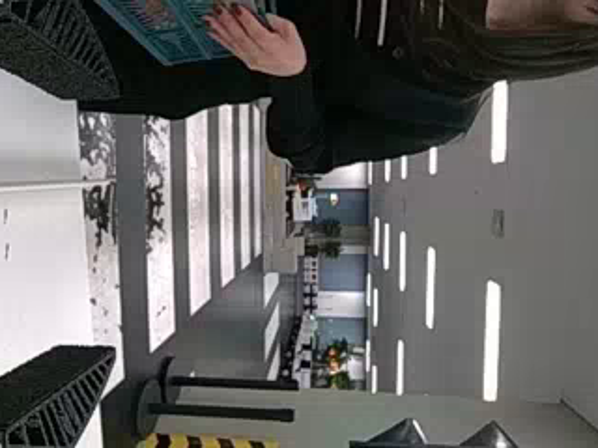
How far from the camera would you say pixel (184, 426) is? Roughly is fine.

I'd say 244 centimeters.

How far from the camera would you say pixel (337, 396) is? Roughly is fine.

I'd say 289 centimeters.

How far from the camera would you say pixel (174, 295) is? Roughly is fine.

I'd say 281 centimeters.

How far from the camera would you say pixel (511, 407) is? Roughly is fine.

I'd say 279 centimeters.

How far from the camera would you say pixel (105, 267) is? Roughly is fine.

I'd say 193 centimeters.

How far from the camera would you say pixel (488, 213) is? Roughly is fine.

I'd say 419 centimeters.

